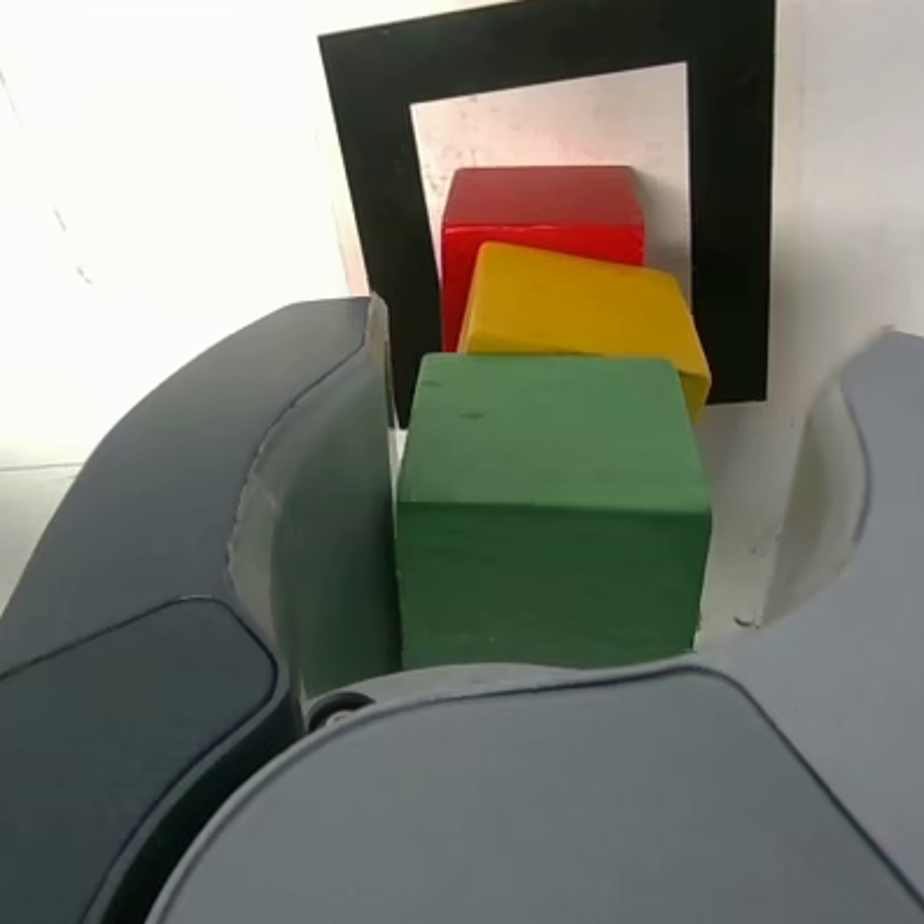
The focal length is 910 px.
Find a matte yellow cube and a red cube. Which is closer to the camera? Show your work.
Matte yellow cube: at (540, 302), depth ≈ 16.3 cm
Red cube: at (582, 213), depth ≈ 18.6 cm
Comparison: 16.3 < 18.6
Closer to the camera: matte yellow cube
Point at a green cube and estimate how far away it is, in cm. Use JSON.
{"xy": [551, 484], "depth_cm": 11.9}
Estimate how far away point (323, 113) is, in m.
0.21
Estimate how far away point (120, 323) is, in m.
0.25
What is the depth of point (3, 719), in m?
0.07
